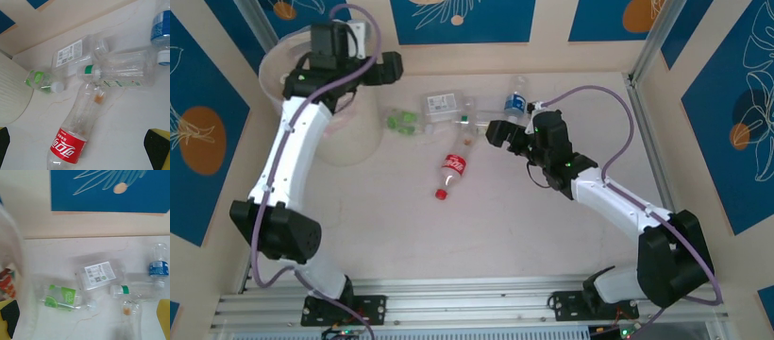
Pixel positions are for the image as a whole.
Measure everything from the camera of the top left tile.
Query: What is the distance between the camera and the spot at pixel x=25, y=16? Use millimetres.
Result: 500 millimetres.
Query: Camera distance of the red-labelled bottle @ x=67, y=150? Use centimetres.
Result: Estimated at 25 centimetres.
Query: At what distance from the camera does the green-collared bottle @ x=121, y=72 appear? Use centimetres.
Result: Roughly 28 centimetres.
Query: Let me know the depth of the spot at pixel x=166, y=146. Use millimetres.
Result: It's roughly 78 millimetres from the lens.
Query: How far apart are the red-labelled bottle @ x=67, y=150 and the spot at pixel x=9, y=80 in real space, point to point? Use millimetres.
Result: Roughly 290 millimetres.
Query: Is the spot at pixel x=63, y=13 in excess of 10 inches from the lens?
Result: Yes.
